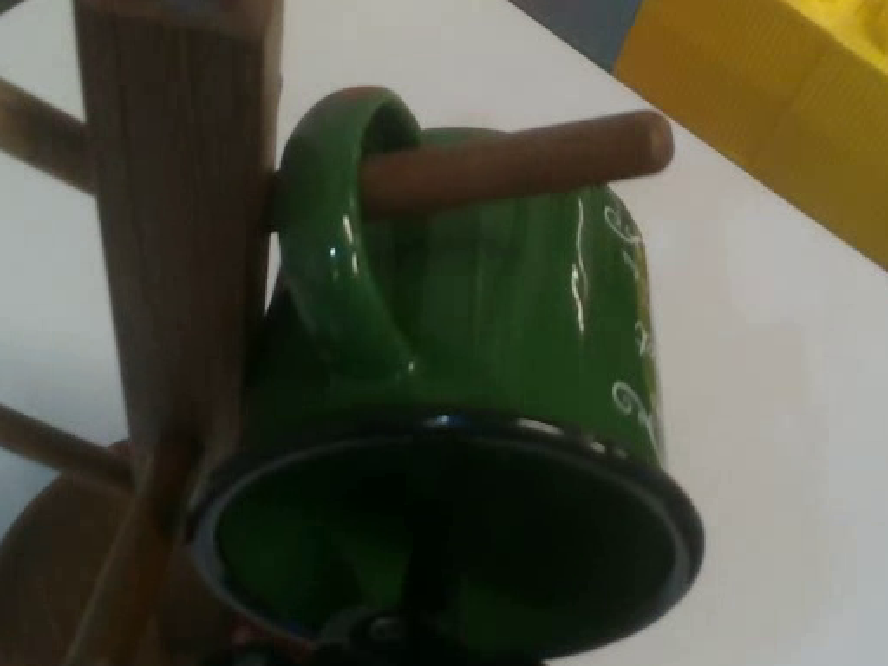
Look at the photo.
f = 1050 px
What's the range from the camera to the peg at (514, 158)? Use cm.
around 14.8 cm
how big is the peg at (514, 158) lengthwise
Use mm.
around 45 mm
